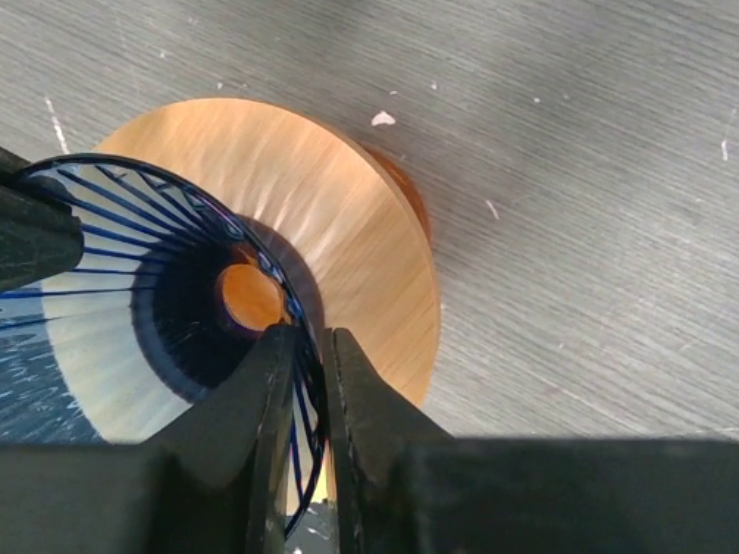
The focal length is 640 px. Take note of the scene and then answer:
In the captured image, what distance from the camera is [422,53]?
0.934 feet

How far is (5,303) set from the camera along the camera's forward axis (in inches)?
5.97

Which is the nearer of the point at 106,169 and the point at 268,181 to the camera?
the point at 106,169

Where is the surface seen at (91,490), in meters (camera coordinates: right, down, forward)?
(-0.014, 0.011, 0.032)

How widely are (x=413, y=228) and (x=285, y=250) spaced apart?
0.112 ft

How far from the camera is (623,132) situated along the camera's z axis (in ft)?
0.907

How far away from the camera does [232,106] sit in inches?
6.39

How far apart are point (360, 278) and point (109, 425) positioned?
0.083 meters

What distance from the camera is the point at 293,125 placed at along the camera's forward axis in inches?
6.32

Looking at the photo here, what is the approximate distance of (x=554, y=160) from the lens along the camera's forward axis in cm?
28.4

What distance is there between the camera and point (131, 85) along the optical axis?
31.5 cm

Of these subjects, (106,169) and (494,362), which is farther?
(494,362)

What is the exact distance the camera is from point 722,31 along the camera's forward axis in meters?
0.261

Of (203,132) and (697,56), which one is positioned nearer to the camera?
(203,132)

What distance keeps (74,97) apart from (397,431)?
0.308 meters

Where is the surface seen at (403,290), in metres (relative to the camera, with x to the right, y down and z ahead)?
(0.008, 0.003, 0.164)

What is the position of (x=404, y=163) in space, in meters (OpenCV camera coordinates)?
(0.016, -0.053, 0.297)

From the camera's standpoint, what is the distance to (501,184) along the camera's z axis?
0.291 meters

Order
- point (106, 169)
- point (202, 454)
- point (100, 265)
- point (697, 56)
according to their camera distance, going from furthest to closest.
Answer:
point (697, 56)
point (100, 265)
point (106, 169)
point (202, 454)

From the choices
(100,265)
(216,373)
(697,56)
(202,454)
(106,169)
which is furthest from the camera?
(697,56)

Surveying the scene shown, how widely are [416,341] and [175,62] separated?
8.53 inches

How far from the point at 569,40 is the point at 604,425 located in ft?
0.571

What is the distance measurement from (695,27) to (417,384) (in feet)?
0.650
